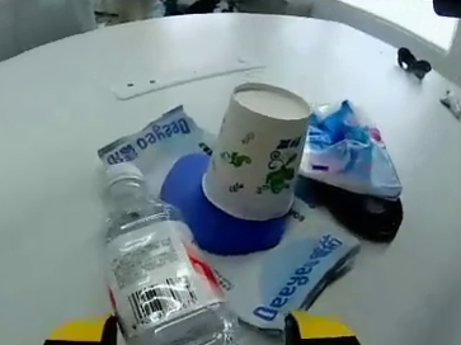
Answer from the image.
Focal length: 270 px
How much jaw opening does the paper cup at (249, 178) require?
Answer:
54 millimetres
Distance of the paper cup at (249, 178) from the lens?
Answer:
169 millimetres
